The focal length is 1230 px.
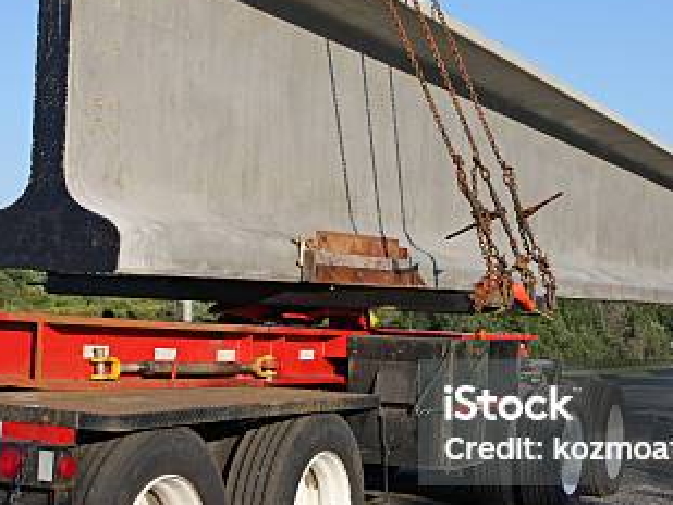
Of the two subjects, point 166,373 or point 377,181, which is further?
point 377,181

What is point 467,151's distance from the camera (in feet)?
32.7

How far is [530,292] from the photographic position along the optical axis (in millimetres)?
9155

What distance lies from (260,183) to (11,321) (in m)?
1.95

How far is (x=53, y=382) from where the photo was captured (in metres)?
5.54

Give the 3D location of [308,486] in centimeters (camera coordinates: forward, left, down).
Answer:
(660, 15, 126)

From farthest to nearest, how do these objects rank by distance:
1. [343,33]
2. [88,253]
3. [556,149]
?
[556,149] > [343,33] > [88,253]

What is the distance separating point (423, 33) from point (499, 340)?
2.41m

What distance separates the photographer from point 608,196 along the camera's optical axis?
533 inches

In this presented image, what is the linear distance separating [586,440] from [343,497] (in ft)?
13.5

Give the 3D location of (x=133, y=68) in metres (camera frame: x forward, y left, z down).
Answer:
(6.01, 0.99, -0.90)

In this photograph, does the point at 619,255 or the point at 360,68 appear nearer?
the point at 360,68

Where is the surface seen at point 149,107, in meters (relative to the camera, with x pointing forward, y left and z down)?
(6.14, 0.94, -0.73)

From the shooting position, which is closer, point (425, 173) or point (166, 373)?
point (166, 373)

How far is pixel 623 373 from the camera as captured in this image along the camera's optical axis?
33.7 meters

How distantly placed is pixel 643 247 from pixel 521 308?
6.18 metres

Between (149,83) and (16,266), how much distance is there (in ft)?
3.82

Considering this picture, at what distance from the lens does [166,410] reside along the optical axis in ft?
16.5

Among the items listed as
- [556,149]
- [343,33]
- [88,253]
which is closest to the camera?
[88,253]

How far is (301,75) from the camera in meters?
7.58

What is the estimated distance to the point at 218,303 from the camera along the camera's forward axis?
843 cm

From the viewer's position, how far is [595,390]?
1061 centimetres

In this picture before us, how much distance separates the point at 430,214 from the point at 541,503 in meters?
2.39
